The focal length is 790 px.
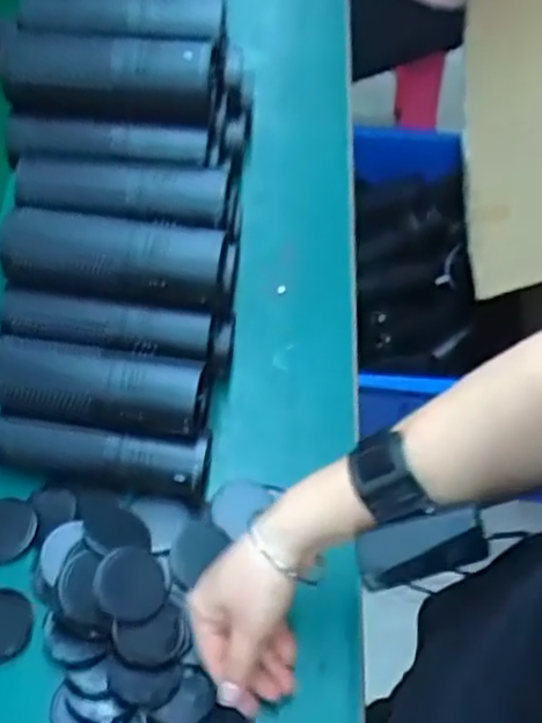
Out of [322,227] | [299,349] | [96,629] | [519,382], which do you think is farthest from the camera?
[322,227]

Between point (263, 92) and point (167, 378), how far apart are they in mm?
425

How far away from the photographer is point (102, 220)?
592 millimetres

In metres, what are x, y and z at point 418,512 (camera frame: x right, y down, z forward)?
(0.084, 0.086, 0.451)

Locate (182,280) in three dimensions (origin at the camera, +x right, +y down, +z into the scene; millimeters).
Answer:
(-64, -58, 578)

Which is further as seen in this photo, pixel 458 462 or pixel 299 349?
pixel 299 349

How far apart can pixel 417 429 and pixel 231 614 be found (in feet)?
0.54

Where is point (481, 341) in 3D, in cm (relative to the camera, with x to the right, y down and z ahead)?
(36.1, -3.3, 139.2)

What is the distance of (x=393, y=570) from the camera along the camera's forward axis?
0.43 meters

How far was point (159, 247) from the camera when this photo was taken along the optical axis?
0.57 m

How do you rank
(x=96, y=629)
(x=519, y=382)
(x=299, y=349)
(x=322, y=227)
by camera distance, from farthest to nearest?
(x=322, y=227)
(x=299, y=349)
(x=96, y=629)
(x=519, y=382)

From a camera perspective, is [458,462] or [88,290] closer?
[458,462]

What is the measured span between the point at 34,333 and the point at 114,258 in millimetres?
88

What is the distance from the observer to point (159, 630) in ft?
1.78

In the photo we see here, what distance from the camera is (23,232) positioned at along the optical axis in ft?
1.92

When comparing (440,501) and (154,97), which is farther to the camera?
(154,97)

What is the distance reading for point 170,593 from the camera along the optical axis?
22.53 inches

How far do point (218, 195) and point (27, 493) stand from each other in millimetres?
280

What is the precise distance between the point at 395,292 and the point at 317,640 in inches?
36.87

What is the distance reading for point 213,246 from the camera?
583mm

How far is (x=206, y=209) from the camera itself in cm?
61.9

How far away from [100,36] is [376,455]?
1.363 feet

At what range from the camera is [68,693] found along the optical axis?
1.733ft
